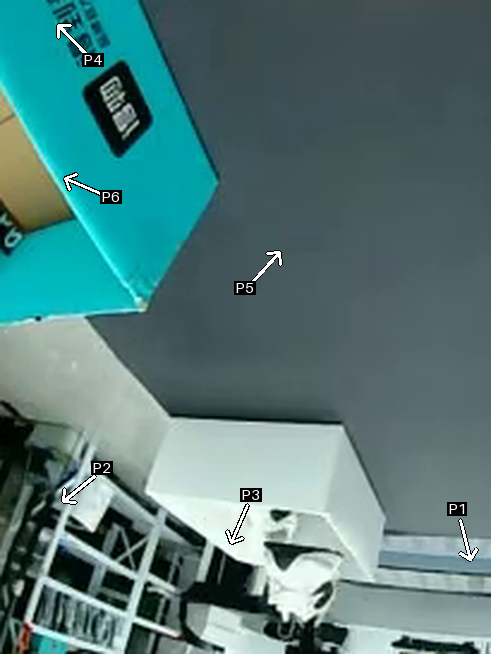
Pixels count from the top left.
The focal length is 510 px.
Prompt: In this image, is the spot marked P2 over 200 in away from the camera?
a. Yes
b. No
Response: b.

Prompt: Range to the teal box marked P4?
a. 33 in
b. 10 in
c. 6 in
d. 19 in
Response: b.

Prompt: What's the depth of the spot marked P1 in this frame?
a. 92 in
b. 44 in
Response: b.

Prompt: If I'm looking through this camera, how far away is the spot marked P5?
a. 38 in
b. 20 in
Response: b.

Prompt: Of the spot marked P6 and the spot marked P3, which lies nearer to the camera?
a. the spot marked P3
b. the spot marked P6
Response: b.

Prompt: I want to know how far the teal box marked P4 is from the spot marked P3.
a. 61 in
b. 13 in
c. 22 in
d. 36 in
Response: d.

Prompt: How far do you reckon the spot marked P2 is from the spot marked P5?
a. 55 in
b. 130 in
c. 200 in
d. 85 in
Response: b.

